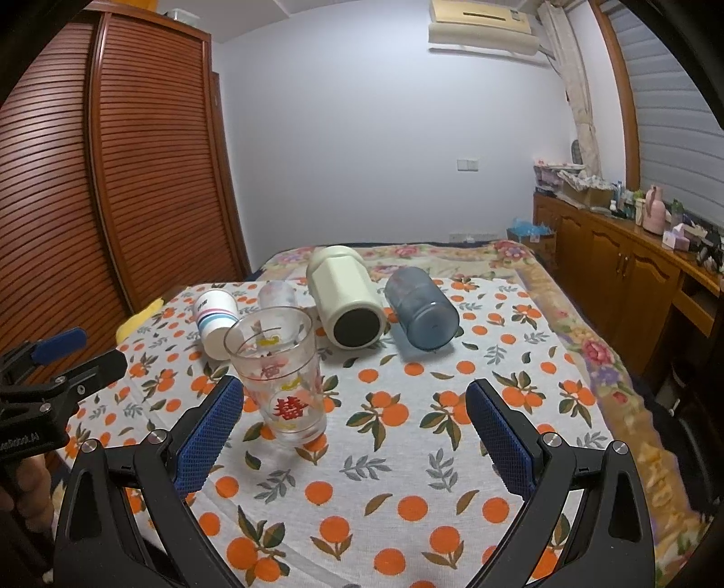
### Measured from the camera, what are the coordinates of the white paper cup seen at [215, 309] along x right, y up, z backward? Please use centimeters.
[-17.8, -1.2, -32.6]

### how far is the blue tumbler from the camera along each axis (x right, y up, z backward)? give three numbers in centimeters.
[7.8, -1.8, -28.7]

